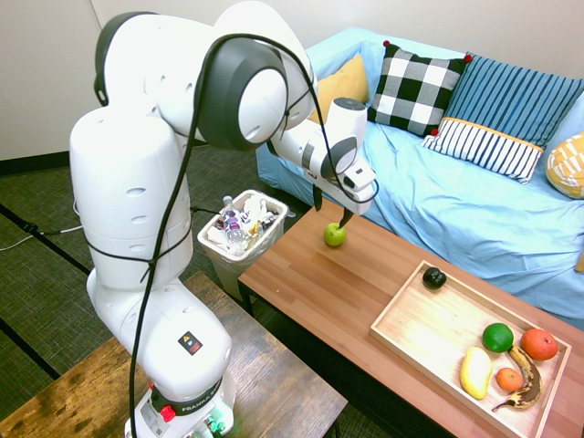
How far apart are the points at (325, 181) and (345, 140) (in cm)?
20.0
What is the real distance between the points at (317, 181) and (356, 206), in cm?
13.3
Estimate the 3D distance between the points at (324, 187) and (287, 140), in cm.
22.1
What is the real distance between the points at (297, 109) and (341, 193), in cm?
40.3
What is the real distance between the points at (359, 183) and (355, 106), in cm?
17.0
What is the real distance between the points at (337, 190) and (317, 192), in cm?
9.2
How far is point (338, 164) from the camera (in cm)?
72.8
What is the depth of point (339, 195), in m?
0.896
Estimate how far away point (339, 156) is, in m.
0.713
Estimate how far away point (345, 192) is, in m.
0.875
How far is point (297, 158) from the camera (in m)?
0.748
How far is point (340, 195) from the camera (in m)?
0.893
